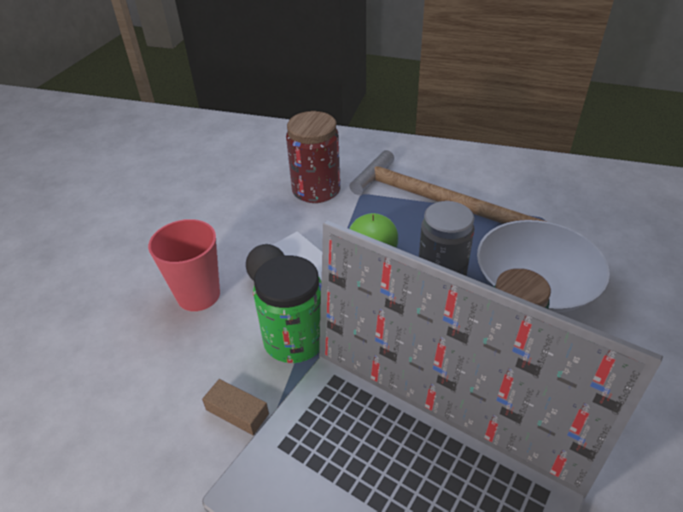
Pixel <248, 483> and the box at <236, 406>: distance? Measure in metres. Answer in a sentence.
distance from pixel <248, 483> to the box at <236, 406> is roughly 0.087 m

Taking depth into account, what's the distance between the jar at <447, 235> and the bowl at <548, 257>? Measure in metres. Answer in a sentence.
The direct distance between the jar at <447, 235> and the bowl at <548, 257> works out to 0.196 m.

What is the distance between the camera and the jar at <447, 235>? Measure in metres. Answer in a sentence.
As far as I can tell, the jar at <447, 235> is 0.712 m from the camera.

